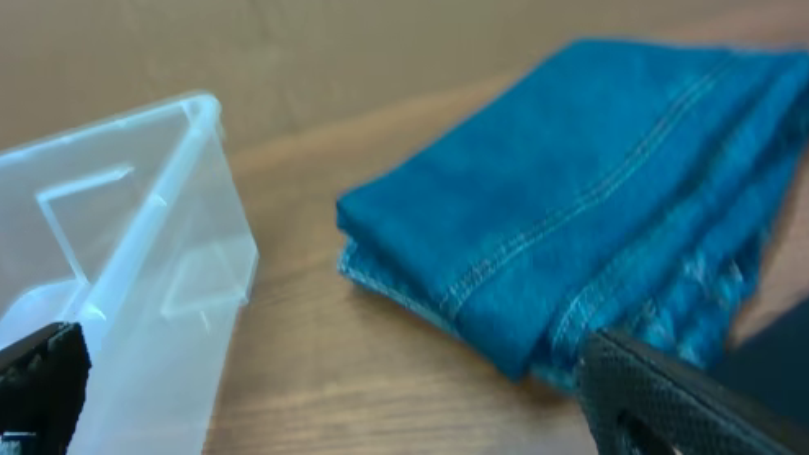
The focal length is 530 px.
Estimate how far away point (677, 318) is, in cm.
24.1
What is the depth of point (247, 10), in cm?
59.1
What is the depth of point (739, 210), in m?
0.28
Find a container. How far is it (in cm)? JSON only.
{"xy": [84, 228], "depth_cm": 45.1}
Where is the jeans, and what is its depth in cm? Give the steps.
Location: (571, 223)
Endpoints: (340, 199), (771, 225)
Size in the image = sqrt((771 - 340)^2 + (225 - 199)^2) = 432 px
Actual size: about 23.1 cm
Distance from the camera = focal length * actual size / size in the image = 530 * 23.1 / 432 = 28.3 cm
